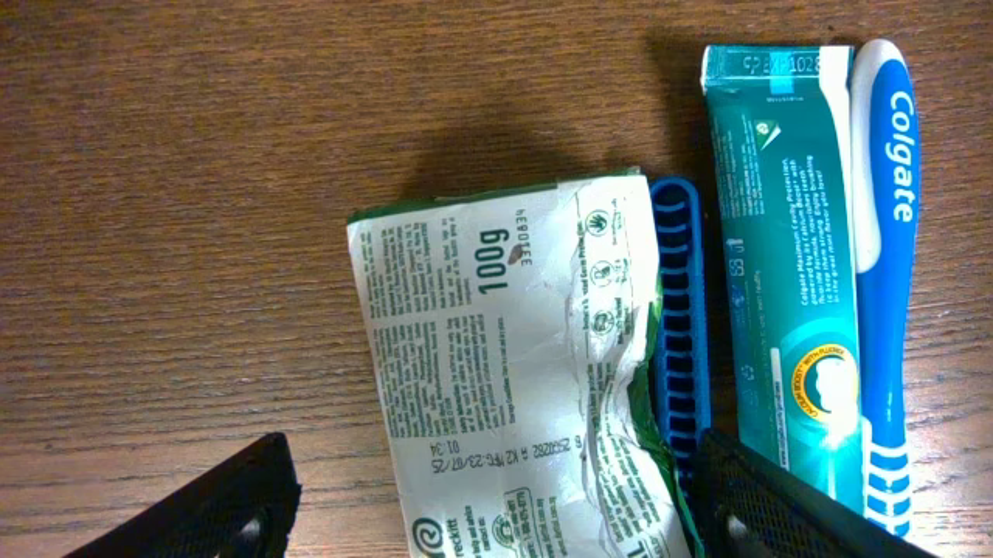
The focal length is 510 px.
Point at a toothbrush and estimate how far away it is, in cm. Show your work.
Pixel: (885, 109)
Edge pixels: (856, 288), (909, 288)
Span in the image = 909 - 856 = 53 px
Actual span ≈ 1.1 cm
Depth = focal length · actual span / span in the image = 510 · 1.1 / 53 = 10.6 cm
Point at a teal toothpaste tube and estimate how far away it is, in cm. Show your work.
Pixel: (773, 86)
Edge pixels: (728, 281), (853, 277)
Span in the image = √((853 - 728)² + (281 - 277)²) = 125 px
Actual span ≈ 2.4 cm
Depth = focal length · actual span / span in the image = 510 · 2.4 / 125 = 9.8 cm
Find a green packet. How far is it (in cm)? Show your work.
Pixel: (508, 276)
Edge pixels: (381, 404), (645, 365)
Span in the image = √((645 - 381)² + (404 - 365)²) = 267 px
Actual span ≈ 4.8 cm
Depth = focal length · actual span / span in the image = 510 · 4.8 / 267 = 9.2 cm
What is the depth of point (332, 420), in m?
0.121
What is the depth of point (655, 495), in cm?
8.9
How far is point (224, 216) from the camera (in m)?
0.118
